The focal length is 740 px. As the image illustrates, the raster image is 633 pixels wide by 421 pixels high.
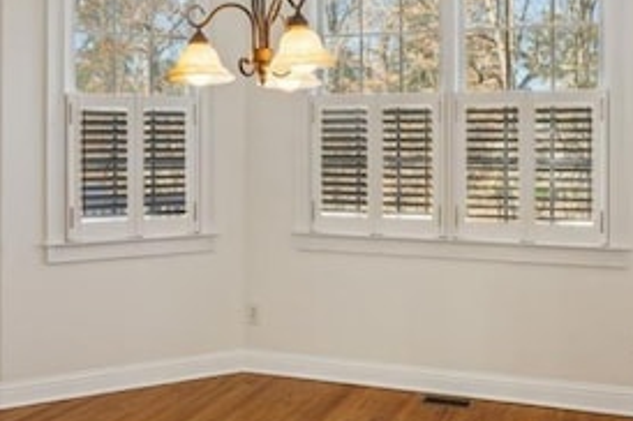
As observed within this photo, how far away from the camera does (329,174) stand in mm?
4365

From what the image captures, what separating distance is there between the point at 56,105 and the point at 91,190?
500 millimetres

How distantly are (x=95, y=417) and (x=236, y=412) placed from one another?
27.5 inches

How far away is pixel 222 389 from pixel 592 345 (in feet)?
6.67

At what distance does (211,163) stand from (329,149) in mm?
697

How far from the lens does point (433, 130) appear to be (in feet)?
13.3

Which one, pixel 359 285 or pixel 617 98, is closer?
pixel 617 98

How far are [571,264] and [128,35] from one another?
9.05 feet

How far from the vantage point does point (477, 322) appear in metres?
4.05

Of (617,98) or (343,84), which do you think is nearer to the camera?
(617,98)

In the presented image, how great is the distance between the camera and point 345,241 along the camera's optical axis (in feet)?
14.2

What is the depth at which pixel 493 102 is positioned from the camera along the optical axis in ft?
12.8

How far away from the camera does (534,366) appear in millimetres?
3928

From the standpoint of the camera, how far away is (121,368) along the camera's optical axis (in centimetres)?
443

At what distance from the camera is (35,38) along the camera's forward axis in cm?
413

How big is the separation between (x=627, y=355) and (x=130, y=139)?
2.92 metres

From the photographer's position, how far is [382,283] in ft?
14.1

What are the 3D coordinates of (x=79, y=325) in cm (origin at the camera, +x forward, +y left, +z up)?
(434, 127, -61)

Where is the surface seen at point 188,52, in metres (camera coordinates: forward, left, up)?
(2.29, 0.38, 0.49)

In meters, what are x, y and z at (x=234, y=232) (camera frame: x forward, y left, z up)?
(4.56, 0.47, -0.12)
